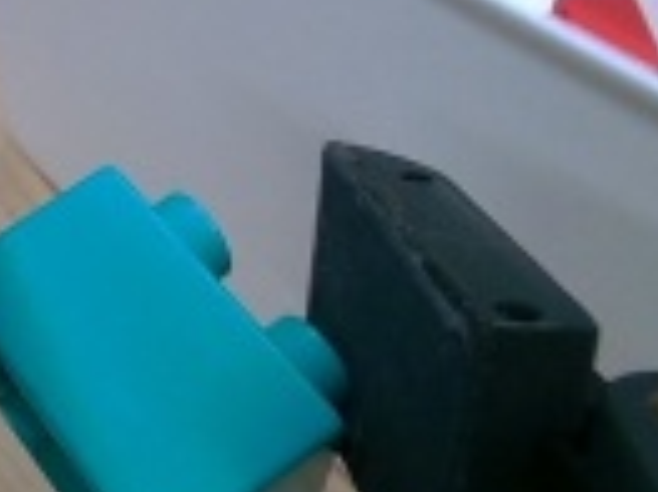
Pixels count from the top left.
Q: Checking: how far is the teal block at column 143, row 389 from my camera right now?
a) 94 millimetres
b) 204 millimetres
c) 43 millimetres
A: a) 94 millimetres
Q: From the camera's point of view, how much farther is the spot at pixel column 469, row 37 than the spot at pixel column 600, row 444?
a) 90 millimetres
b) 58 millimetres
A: b) 58 millimetres
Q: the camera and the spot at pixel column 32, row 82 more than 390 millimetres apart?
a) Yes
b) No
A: b) No
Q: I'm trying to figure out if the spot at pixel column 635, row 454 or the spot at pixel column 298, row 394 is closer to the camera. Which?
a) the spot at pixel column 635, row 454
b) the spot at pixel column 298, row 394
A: a) the spot at pixel column 635, row 454
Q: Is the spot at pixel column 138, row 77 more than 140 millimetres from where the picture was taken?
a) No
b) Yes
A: b) Yes
